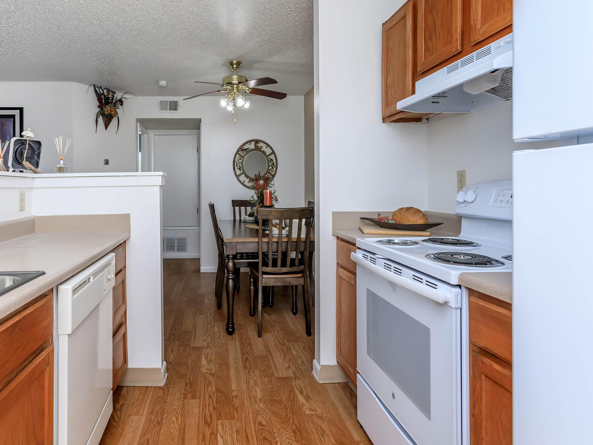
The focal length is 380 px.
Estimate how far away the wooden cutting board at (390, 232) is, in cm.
202.0
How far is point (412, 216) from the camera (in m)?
2.086
